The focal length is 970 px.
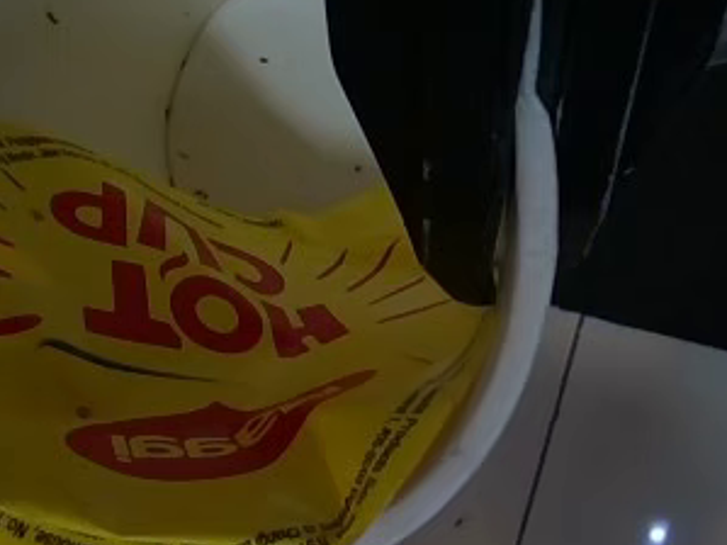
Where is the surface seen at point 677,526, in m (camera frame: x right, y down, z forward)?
(0.224, 0.182, 0.665)

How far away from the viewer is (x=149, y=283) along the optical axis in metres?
0.136

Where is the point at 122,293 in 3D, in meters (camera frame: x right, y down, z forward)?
(-0.032, 0.003, 0.132)

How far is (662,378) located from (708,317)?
0.052m

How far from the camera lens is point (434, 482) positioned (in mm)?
88

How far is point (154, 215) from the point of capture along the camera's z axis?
0.148 m

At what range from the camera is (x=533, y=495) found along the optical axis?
2.215 ft

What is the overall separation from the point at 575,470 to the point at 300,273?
1.848 feet

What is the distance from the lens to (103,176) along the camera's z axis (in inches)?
5.91

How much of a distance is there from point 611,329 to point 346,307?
21.80 inches

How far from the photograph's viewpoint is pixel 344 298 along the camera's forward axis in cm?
14.8

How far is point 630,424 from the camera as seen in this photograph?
669 millimetres

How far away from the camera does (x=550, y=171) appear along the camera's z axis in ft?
0.245

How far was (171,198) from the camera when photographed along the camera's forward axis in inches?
6.08

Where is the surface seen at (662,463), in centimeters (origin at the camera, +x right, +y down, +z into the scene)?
(21.2, 13.6, 66.6)

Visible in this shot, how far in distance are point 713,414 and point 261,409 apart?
60.9 cm
